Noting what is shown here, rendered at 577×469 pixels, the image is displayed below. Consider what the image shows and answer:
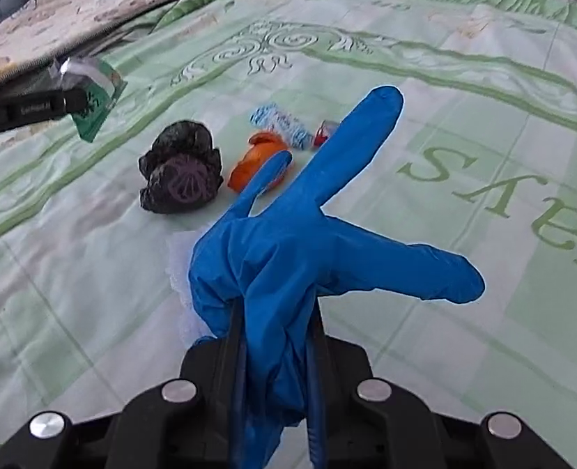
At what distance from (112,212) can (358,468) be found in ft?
1.177

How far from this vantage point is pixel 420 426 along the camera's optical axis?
6.9 cm

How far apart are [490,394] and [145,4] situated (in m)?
0.907

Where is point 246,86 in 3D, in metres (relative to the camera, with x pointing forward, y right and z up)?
(0.495, -0.051, 0.178)

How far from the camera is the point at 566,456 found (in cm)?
18.1

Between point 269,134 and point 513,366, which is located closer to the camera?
point 513,366

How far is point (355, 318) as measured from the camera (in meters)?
0.261

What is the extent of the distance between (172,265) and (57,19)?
102.0 cm

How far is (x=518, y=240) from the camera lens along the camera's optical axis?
0.281m

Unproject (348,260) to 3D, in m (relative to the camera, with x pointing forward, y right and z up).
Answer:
(0.122, 0.017, -0.007)

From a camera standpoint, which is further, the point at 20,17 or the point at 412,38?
the point at 20,17

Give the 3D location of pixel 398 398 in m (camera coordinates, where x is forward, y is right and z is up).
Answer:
(0.076, 0.021, -0.032)

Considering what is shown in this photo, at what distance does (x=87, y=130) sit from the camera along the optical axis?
30.1 centimetres

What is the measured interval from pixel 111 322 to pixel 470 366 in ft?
0.792

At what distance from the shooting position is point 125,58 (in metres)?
0.653

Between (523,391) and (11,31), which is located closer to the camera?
(523,391)

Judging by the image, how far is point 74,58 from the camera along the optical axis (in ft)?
0.988

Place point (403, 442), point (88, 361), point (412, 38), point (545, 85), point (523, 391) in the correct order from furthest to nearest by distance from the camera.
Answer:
point (412, 38), point (545, 85), point (88, 361), point (523, 391), point (403, 442)

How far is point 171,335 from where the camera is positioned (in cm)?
27.5

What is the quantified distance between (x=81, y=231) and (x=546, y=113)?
471mm

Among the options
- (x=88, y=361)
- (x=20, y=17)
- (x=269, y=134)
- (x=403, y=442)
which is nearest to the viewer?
(x=403, y=442)

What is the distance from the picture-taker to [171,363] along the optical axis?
260 mm
